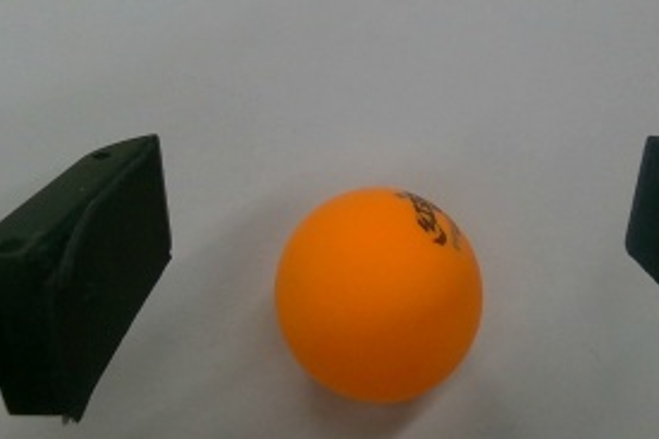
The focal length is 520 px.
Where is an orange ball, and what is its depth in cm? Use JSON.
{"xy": [378, 294], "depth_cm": 8.9}
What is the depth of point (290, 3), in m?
0.172
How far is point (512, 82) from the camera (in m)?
0.166
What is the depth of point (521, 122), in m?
0.157
